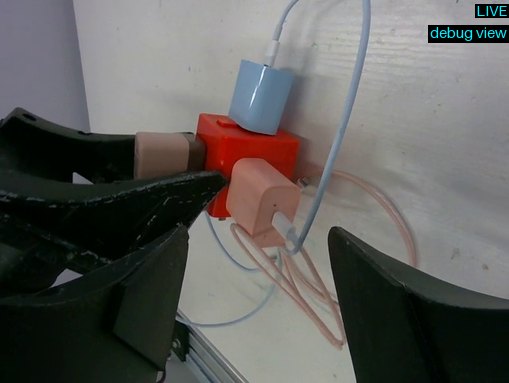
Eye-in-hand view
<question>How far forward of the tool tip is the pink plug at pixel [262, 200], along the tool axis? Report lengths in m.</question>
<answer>0.027m</answer>
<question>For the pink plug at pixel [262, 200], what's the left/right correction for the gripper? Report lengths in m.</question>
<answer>right: 0.002m</answer>
